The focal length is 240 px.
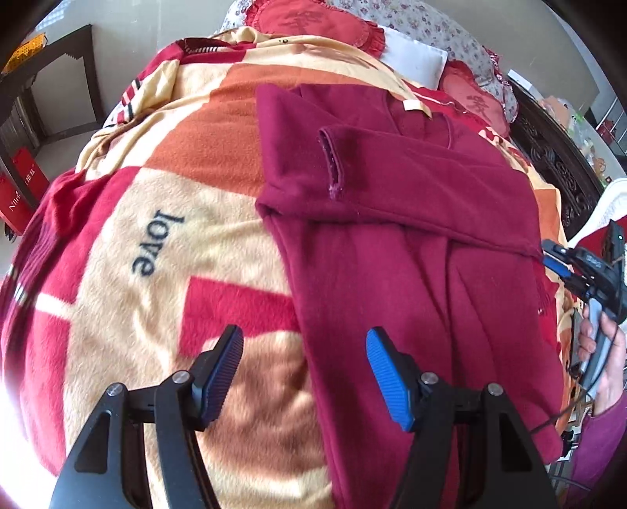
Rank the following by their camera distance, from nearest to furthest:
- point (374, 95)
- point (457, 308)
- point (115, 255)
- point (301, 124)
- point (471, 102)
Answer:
point (115, 255)
point (457, 308)
point (301, 124)
point (374, 95)
point (471, 102)

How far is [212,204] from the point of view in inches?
7.37

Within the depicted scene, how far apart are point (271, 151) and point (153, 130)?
0.15 meters

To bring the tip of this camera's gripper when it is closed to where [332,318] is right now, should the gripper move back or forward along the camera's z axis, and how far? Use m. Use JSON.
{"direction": "forward", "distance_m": 0.035}

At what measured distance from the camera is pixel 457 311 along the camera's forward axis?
0.17m

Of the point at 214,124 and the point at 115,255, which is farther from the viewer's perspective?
the point at 214,124

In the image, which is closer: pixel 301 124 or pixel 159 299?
pixel 159 299

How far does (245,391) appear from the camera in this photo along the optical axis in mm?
132

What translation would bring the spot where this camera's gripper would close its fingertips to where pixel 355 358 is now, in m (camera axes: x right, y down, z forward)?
(0.037, 0.028, 0.024)

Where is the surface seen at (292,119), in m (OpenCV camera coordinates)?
(-0.010, -0.146, 0.204)

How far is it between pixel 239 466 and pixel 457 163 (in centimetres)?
40.1

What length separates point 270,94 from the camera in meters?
0.20

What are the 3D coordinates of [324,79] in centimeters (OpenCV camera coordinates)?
(3.0, -26.6, 26.2)

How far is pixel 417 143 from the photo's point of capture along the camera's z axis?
24.6cm

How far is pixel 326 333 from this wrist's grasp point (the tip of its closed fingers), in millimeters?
35

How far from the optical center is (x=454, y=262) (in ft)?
0.64

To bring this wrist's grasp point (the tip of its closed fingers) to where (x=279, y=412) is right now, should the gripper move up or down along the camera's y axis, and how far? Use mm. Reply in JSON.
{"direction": "down", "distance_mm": 56}

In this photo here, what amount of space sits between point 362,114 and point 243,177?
0.17 m

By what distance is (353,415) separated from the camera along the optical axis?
133mm

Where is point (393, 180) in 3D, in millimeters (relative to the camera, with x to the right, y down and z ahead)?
(85, -82, 205)

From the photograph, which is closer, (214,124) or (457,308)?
(457,308)

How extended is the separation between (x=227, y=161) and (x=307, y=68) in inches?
8.78

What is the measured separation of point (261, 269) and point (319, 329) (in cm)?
6.2

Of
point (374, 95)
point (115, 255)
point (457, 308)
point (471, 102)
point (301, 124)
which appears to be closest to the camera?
point (115, 255)

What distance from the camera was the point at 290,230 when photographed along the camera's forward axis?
183 mm

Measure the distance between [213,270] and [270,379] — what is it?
0.290ft

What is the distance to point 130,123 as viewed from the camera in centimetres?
20.0
